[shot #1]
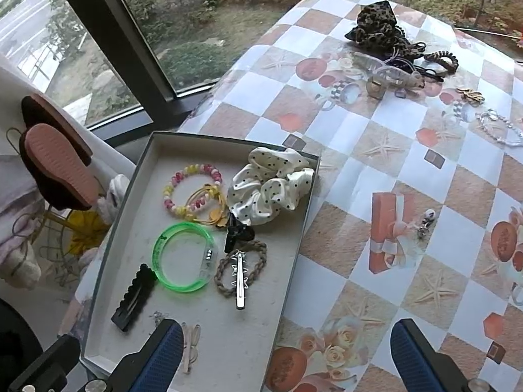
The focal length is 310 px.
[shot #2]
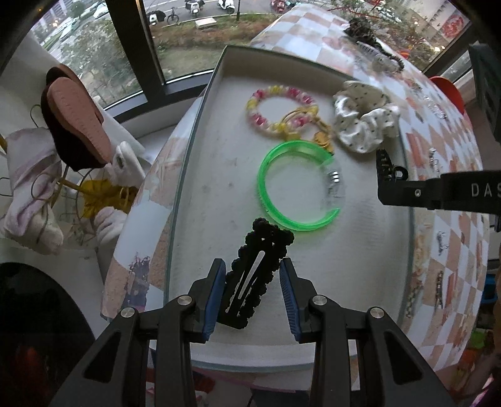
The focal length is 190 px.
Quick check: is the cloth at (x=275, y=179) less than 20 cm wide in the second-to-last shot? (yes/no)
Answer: yes
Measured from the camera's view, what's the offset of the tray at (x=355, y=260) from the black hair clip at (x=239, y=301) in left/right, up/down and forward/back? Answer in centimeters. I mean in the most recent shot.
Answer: right 10.7 cm, up 1.4 cm, forward 4.1 cm
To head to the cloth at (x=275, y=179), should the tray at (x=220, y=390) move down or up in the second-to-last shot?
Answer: up
